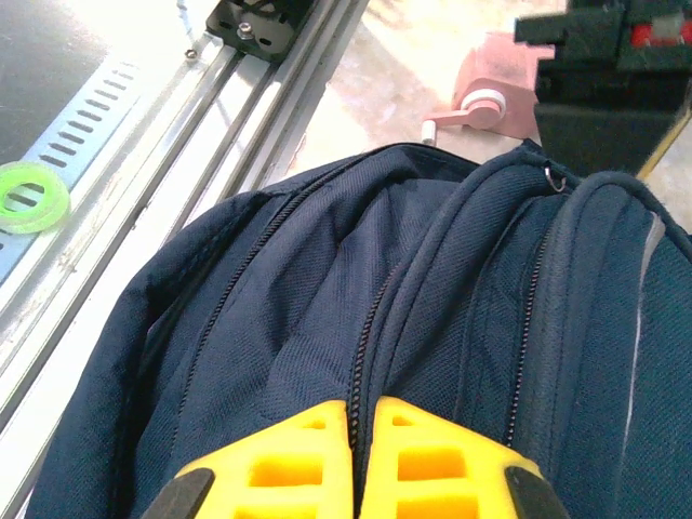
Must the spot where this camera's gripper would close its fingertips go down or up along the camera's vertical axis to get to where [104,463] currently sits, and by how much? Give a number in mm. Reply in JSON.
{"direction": "down", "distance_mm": 28}

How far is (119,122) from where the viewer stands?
0.31m

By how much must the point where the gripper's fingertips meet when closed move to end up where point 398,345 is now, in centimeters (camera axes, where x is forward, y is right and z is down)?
(0.7, 1.2, -1.6)

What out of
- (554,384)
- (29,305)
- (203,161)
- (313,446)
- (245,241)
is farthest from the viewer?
(203,161)

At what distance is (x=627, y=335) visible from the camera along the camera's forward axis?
4.45 inches

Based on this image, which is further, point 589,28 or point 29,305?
point 29,305

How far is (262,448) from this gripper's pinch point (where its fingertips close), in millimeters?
27

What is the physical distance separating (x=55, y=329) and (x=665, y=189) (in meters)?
0.51

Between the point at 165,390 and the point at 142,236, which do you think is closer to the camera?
the point at 165,390

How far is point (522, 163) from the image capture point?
0.454ft

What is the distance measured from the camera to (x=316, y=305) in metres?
0.13

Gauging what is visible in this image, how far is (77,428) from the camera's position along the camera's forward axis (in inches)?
5.40

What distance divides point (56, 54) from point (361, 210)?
322 millimetres

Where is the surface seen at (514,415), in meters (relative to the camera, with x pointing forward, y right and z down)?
(0.102, 0.040, 0.036)

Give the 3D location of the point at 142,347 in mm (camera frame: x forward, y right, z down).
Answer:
(155, -75, 31)

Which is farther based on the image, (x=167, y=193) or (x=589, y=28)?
(x=167, y=193)

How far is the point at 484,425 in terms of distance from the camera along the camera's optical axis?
0.10 m

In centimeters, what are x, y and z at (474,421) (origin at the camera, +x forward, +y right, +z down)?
(10.3, 3.1, 3.8)

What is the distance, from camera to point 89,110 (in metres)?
0.31

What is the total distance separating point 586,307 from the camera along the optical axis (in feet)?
0.36

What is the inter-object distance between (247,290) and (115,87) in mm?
275

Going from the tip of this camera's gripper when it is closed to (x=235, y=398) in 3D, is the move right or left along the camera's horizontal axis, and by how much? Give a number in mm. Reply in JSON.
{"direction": "left", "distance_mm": 32}

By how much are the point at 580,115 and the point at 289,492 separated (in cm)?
20.5

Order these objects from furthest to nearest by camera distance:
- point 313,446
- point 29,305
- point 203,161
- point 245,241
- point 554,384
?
point 203,161 → point 29,305 → point 245,241 → point 554,384 → point 313,446

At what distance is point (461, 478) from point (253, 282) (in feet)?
0.30

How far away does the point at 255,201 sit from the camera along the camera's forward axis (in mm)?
174

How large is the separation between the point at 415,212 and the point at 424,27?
13.42 inches
